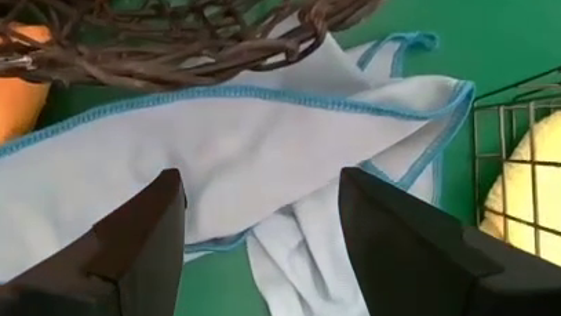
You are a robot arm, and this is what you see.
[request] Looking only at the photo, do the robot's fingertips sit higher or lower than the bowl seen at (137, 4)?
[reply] Lower
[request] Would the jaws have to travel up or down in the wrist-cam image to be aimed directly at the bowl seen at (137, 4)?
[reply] Up
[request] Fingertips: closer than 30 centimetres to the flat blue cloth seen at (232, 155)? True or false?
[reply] True
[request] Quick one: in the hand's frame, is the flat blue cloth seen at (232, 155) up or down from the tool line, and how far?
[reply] Down 4.0 centimetres
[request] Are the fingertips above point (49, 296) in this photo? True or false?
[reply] True
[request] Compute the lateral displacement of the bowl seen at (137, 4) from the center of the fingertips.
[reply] Left 5.7 centimetres
